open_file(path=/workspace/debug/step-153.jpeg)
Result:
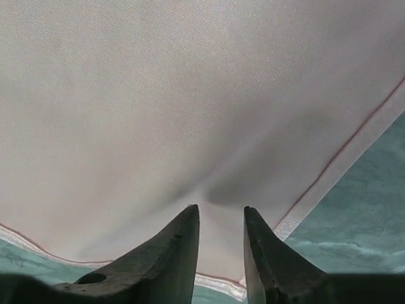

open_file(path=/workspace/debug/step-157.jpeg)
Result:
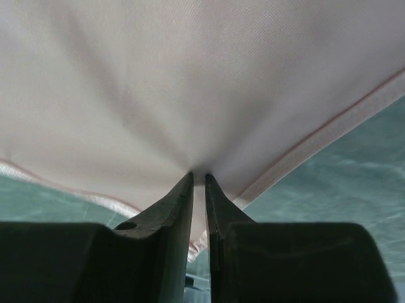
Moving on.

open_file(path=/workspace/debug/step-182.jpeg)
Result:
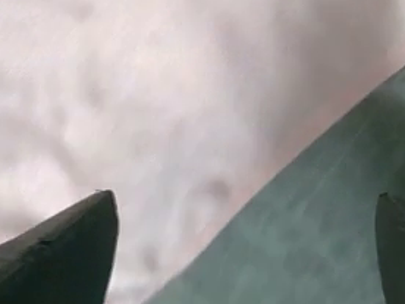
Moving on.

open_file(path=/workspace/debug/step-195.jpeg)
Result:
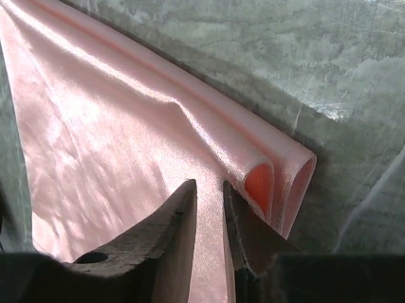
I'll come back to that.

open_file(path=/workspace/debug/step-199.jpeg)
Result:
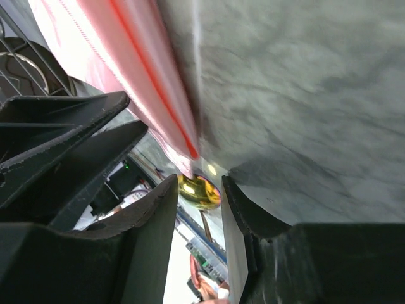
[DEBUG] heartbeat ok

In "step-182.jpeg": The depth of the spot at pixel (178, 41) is 220 millimetres.
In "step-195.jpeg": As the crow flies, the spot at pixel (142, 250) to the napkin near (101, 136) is 147 millimetres.
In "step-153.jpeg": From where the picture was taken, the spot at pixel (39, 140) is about 145 millimetres away.
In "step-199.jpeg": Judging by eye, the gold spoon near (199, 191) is 194 millimetres from the camera.
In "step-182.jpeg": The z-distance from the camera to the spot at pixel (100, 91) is 226 millimetres.
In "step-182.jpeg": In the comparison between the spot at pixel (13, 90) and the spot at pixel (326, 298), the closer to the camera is the spot at pixel (13, 90).
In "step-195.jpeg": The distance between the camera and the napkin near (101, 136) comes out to 218 millimetres.
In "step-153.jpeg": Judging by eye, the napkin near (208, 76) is 119 millimetres from the camera.
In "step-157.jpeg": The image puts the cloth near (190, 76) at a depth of 93 millimetres.
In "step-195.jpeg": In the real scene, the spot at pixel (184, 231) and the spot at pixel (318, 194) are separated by 47 millimetres, point to point.
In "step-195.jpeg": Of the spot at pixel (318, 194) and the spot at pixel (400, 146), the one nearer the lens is the spot at pixel (400, 146).
